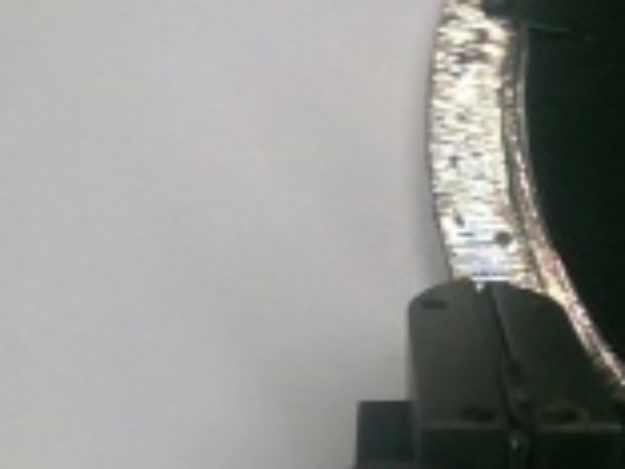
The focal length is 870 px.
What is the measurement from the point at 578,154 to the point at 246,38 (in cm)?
6.4

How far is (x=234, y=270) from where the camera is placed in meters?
0.127

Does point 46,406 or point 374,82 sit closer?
point 46,406

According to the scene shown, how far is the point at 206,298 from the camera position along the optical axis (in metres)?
0.125

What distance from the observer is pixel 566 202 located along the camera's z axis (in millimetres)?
115

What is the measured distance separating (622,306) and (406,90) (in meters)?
0.059

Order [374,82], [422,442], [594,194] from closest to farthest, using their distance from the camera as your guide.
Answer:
[422,442]
[594,194]
[374,82]

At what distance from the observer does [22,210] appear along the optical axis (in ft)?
0.450

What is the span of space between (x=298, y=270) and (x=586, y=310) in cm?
4.4

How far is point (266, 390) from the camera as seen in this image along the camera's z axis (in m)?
0.115

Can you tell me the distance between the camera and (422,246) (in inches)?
4.97

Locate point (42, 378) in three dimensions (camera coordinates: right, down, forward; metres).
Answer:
(-0.036, 0.020, 0.120)

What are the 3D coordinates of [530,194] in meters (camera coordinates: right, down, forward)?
(0.030, -0.005, 0.117)

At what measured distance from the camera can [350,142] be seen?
0.138m

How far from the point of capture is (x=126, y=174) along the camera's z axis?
139 millimetres

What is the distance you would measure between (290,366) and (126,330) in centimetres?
2.4

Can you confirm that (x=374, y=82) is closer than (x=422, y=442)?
No

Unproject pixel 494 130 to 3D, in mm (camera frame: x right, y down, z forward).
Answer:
(26, -15, 125)

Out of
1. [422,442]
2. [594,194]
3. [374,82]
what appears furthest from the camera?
[374,82]

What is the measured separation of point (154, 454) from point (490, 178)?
0.061 m

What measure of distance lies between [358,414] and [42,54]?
9.9 cm

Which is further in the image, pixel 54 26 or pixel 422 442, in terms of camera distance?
pixel 54 26

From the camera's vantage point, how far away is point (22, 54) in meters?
0.156
